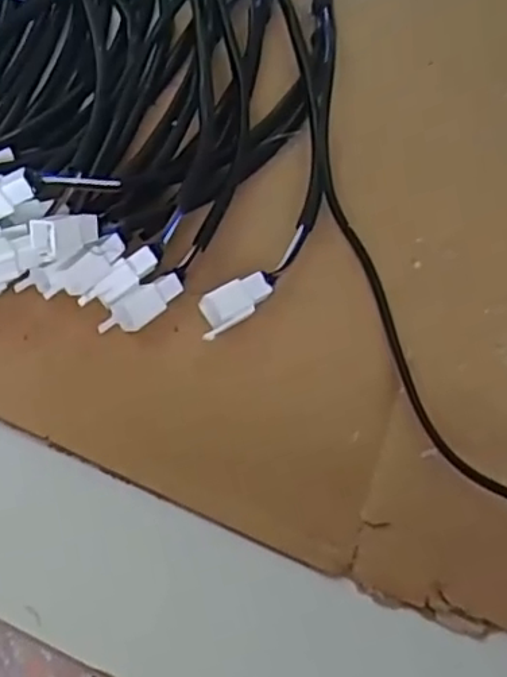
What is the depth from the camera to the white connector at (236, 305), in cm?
33.0
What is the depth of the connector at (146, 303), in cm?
32.7
